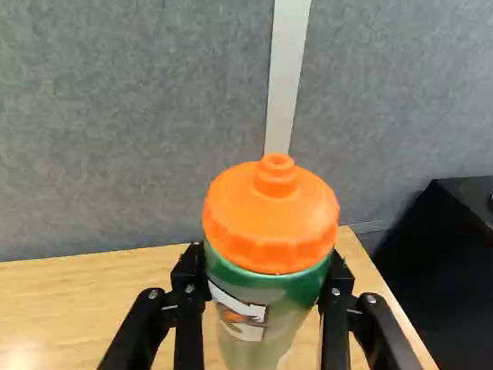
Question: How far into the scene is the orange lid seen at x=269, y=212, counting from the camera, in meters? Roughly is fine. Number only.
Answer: 0.09

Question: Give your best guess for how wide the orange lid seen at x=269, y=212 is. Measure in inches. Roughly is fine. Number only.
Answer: 2

